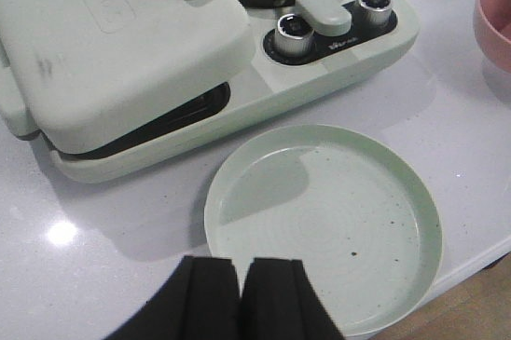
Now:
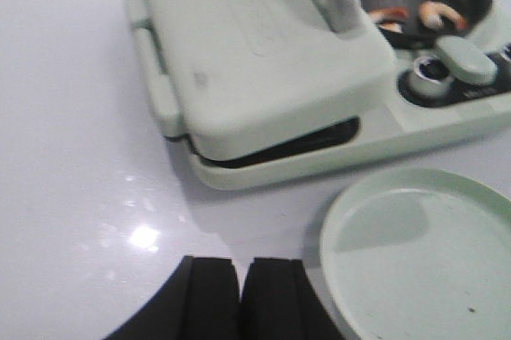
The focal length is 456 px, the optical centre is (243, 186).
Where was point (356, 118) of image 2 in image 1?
[226, 85]
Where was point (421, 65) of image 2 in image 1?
[281, 23]
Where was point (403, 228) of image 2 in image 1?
[287, 188]
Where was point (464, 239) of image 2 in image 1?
[345, 188]
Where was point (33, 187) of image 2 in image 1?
out of view
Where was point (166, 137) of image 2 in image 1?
[18, 136]
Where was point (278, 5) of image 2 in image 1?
out of view
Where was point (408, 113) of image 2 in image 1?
[276, 73]
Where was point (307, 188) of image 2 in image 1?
[189, 164]
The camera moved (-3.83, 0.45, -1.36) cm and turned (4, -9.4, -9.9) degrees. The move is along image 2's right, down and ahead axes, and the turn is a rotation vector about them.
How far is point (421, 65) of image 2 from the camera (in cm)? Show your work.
Same point in image 1: (281, 23)
Lens distortion: small
Without the rotation = (281, 23) rotated by (-4, 9.4, 9.9) degrees = (381, 69)
Shift in x = 381 - 421 = -40 px
Pixels from centre = 381 - 243 = 138 px
Depth = (focal length · move right - pixels from centre · move ahead) / shift = (456 · (-3.83) - 138 · (-1.36)) / (-40) = (-1746.48 - (-187.68)) / (-40) = -1558.8 / (-40) = 39.0 cm
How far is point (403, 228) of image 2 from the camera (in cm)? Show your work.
Same point in image 1: (287, 188)
Lens distortion: small
Without the rotation = (287, 188) rotated by (-4, 9.4, 9.9) degrees = (361, 235)
Shift in x = 361 - 403 = -42 px
Pixels from centre = 361 - 243 = 118 px
Depth = (focal length · move right - pixels from centre · move ahead) / shift = (456 · (-3.83) - 118 · (-1.36)) / (-42) = (-1746.48 - (-160.48)) / (-42) = -1586 / (-42) = 37.8 cm
